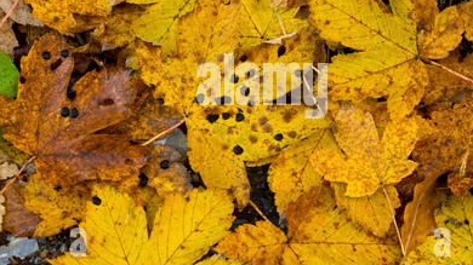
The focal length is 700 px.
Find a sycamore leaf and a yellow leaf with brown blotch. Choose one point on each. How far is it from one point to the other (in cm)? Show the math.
Sycamore leaf: pixel (216, 122), depth ~ 46.6 cm
Yellow leaf with brown blotch: pixel (366, 153), depth ~ 45.6 cm
Difference in the image plane ~ 10.0 cm
Depth difference = 46.6 - 45.6 = 1.0 cm
Total distance = sqrt(difference in the image plane**2 + depth difference**2) = sqrt(10.0**2 + 1.0**2) = 10.0 cm
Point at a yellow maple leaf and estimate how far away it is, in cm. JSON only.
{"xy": [309, 240], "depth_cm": 47.0}
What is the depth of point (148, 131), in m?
0.483
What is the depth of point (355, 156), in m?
0.458
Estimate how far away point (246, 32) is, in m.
0.477
